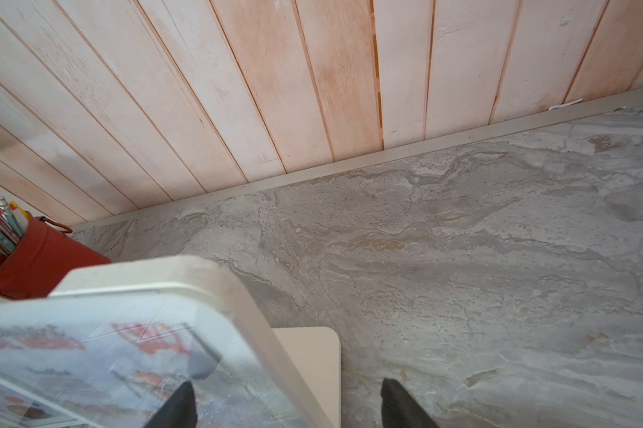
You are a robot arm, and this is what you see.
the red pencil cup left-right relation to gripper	left
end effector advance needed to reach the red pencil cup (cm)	22.7
